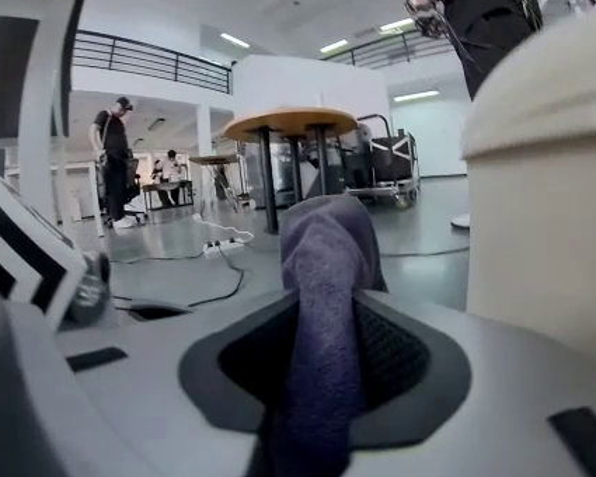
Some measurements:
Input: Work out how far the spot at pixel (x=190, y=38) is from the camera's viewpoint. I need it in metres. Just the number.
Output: 3.76
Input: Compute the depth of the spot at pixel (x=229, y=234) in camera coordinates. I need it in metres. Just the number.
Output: 1.59
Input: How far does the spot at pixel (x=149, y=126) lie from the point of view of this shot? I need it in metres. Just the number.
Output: 5.20
